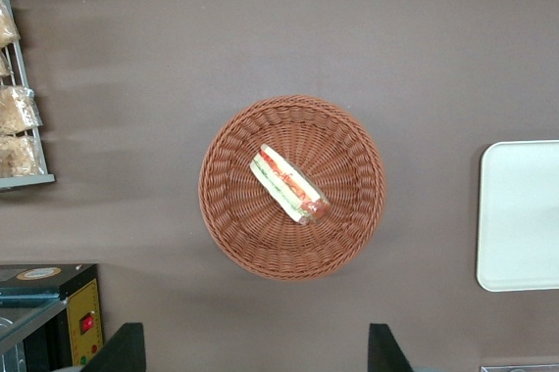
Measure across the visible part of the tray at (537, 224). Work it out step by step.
Physical size ≈ 25.4 cm
Opposite edges: (537, 141), (537, 289)
Apparent size = 289 − 141 = 148 px
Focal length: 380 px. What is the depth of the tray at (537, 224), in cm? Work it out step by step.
Distance from the camera = focal length × physical size ÷ apparent size = 380 × 25.4 ÷ 148 = 65.2 cm
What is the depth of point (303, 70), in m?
0.595
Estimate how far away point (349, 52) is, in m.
0.592
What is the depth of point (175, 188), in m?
0.620
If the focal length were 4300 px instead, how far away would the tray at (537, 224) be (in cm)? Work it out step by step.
Distance from the camera = focal length × physical size ÷ apparent size = 4300 × 25.4 ÷ 148 = 738.0 cm
